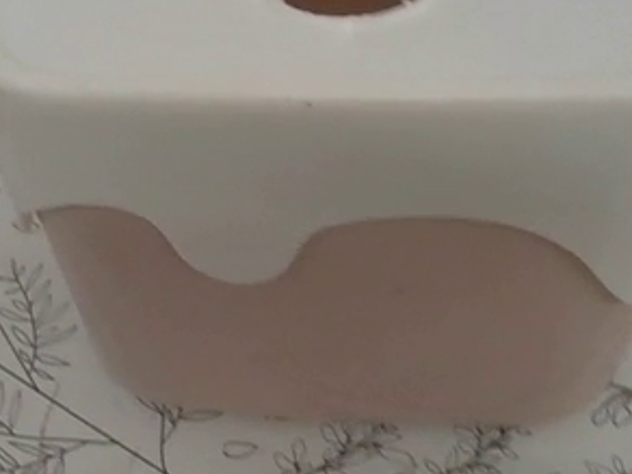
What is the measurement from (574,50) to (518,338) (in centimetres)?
5.1

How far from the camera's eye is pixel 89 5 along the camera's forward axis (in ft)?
0.447

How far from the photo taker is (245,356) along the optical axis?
16.0 cm

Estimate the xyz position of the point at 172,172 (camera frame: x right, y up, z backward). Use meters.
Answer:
(-0.021, 0.009, -0.125)

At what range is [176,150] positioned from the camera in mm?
122

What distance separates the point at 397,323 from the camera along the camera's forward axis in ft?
0.491

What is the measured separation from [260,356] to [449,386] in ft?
0.120

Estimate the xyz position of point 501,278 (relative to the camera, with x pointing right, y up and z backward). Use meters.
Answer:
(0.029, -0.007, -0.138)

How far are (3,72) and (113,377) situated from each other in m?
0.082

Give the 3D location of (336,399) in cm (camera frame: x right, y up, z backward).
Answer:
(0.4, -3.3, -17.0)

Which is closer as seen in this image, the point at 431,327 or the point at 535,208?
the point at 535,208

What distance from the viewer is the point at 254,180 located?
12.5 centimetres

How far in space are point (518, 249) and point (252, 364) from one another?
0.188ft

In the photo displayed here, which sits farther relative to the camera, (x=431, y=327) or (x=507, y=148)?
(x=431, y=327)

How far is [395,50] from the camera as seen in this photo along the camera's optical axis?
0.127 m

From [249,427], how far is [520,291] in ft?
0.229

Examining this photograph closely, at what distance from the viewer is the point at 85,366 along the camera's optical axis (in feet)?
0.635

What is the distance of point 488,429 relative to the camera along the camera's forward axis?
18.0 centimetres

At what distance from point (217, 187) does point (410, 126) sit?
1.16 inches

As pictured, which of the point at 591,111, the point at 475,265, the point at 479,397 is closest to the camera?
the point at 591,111

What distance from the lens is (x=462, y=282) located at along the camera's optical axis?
0.457 ft

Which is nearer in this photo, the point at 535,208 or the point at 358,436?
the point at 535,208

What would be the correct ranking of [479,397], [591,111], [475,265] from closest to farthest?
[591,111], [475,265], [479,397]
